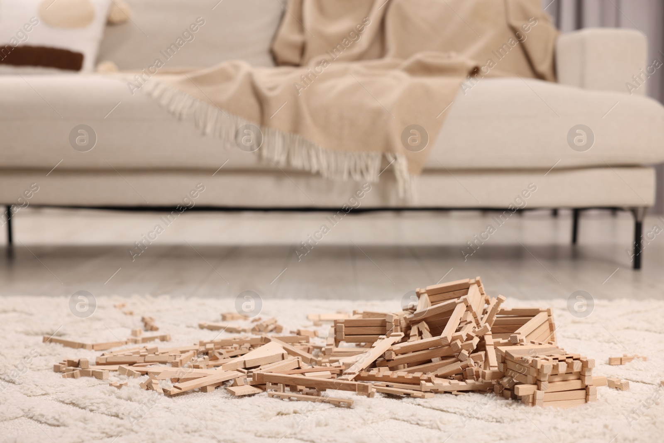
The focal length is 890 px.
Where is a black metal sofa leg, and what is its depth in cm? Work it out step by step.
Position in the image: (638, 234)
Endpoints: (636, 269), (640, 207)
Size in the image = sqrt((640 - 636)**2 + (269 - 207)**2) = 62 px
Physical size ~ 15.6 cm
Depth = focal length * physical size / size in the image = 890 * 15.6 / 62 = 223.9 cm
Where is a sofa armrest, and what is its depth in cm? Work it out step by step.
Position in the image: (603, 59)
Endpoints: (556, 55), (647, 63)
Size in the image = sqrt((647 - 556)**2 + (63 - 55)**2) = 91 px
Physical size ~ 24.5 cm
Depth = focal length * physical size / size in the image = 890 * 24.5 / 91 = 239.6 cm
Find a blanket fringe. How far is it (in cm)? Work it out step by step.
Position in the image: (285, 143)
Endpoints: (143, 89), (412, 187)
Size in the image = sqrt((412 - 143)**2 + (187 - 89)**2) = 286 px
Physical size ~ 70.7 cm
Depth = focal length * physical size / size in the image = 890 * 70.7 / 286 = 220.0 cm
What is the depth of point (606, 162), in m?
2.218
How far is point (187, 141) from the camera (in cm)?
219.8
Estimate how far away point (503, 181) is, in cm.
222.2
